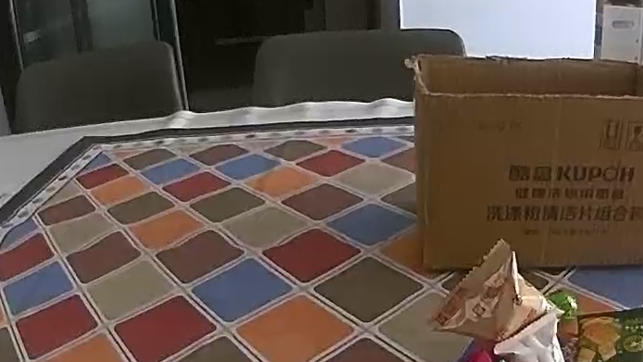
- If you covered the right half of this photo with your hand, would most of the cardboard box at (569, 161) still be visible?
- no
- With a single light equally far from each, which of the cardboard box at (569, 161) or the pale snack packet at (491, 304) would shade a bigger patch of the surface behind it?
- the cardboard box
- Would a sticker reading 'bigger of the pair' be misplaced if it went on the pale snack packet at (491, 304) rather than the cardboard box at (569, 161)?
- yes
